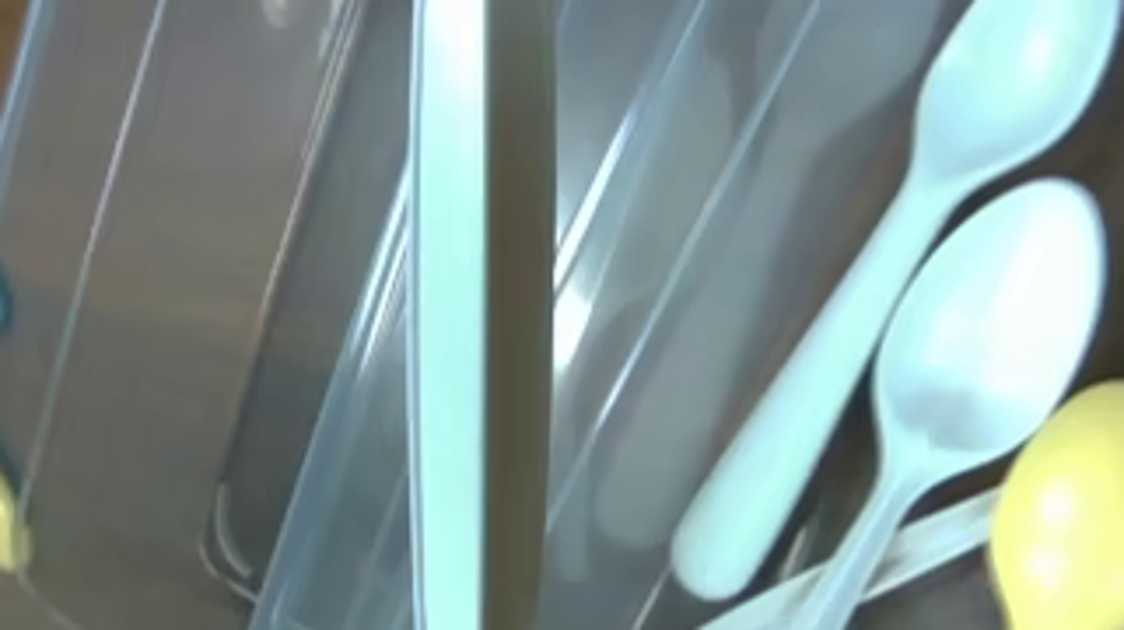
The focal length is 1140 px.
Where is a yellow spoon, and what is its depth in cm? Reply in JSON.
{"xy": [1101, 484], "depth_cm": 21.6}
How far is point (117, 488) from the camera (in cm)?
39.3
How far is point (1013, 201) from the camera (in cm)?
23.1
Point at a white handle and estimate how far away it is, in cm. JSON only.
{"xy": [744, 505], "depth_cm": 26.7}
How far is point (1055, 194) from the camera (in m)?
0.225
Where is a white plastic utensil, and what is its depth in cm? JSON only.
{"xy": [985, 344], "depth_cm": 23.2}
